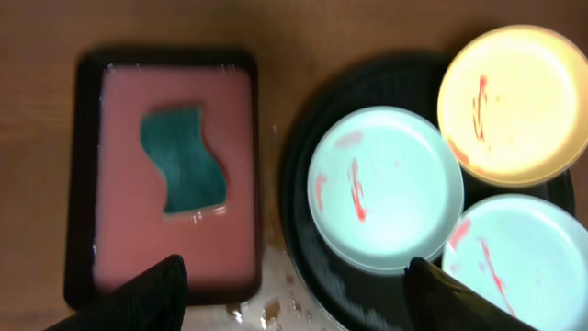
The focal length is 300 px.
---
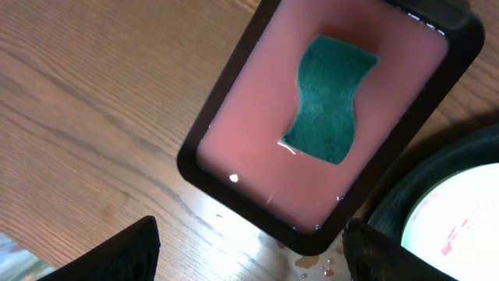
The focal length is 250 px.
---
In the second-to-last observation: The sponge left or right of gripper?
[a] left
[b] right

[a] left

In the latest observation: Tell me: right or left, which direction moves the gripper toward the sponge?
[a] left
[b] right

[b] right

